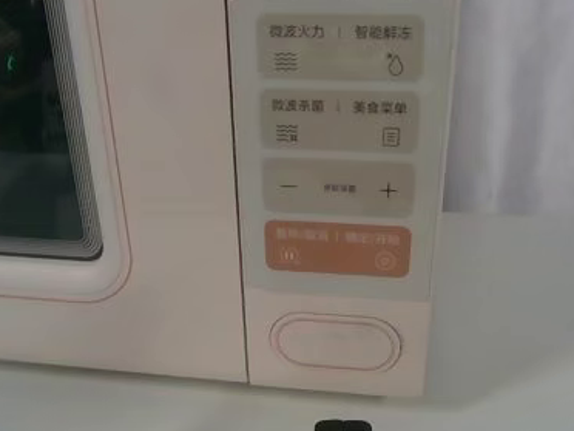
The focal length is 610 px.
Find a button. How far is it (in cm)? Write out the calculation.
Position in the image: (337, 343)
Edge pixels: (269, 338), (401, 345)
Size in pixels = √((401 − 269)² + (345 − 338)²) = 132 px
Physical size ≈ 5.8 cm
Depth = focal length × physical size ÷ size in pixels = 610 × 5.8 ÷ 132 = 26.8 cm
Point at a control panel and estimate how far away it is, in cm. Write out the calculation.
Position in the image: (337, 145)
Edge pixels: (235, 122), (448, 122)
Size in pixels = 448 − 235 = 213 px
Physical size ≈ 7.8 cm
Depth = focal length × physical size ÷ size in pixels = 610 × 7.8 ÷ 213 = 22.3 cm
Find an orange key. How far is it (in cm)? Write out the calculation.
Position in the image: (337, 249)
Edge pixels: (265, 244), (411, 253)
Size in pixels = √((411 − 265)² + (253 − 244)²) = 146 px
Physical size ≈ 5.9 cm
Depth = focal length × physical size ÷ size in pixels = 610 × 5.9 ÷ 146 = 24.7 cm
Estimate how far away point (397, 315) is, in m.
0.26
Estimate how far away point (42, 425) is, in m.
0.28
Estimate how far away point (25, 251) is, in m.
0.28
